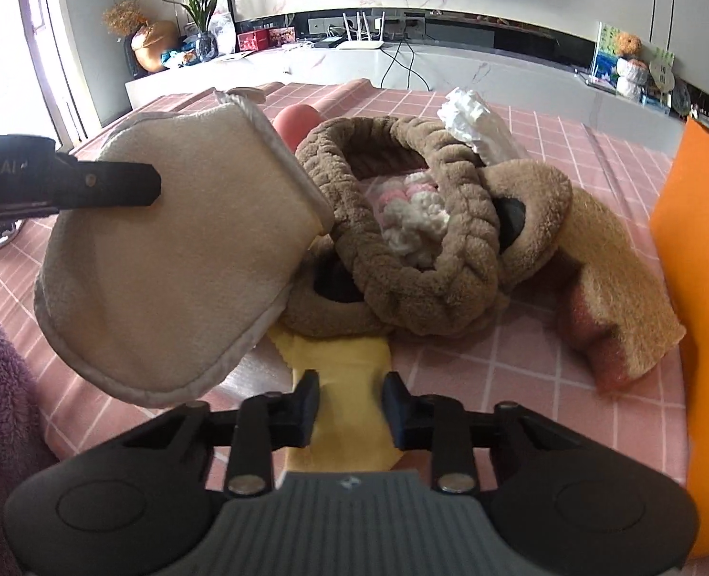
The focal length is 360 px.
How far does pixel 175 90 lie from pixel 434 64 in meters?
1.500

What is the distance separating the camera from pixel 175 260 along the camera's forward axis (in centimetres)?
13.9

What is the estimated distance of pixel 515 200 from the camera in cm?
17.5

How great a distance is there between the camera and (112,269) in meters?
0.122

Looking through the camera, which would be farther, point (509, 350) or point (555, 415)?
point (509, 350)

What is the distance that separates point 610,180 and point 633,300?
245mm

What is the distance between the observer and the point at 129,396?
4.94 inches

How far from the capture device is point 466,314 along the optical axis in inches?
6.24

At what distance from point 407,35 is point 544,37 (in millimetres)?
629

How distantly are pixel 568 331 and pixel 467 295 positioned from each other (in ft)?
0.227

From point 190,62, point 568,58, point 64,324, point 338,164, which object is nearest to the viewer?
point 64,324

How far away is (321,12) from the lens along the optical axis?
1.393m

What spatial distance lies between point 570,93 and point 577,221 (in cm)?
133.6

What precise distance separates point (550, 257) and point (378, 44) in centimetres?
153.4

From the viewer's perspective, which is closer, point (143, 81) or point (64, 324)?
point (64, 324)

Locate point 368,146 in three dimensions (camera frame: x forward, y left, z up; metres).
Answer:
(0.277, -0.011, 0.116)

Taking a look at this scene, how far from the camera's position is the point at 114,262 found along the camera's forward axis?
0.402 ft

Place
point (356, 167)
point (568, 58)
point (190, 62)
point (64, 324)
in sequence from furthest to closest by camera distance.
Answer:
point (190, 62) > point (568, 58) > point (356, 167) > point (64, 324)

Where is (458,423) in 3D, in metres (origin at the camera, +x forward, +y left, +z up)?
(0.079, -0.025, -0.032)

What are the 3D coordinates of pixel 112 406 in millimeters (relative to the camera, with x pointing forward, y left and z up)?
(173, 148, -71)

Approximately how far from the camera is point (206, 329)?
14.8 centimetres

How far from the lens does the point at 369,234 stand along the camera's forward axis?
0.178m

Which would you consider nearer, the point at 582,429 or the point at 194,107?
the point at 582,429
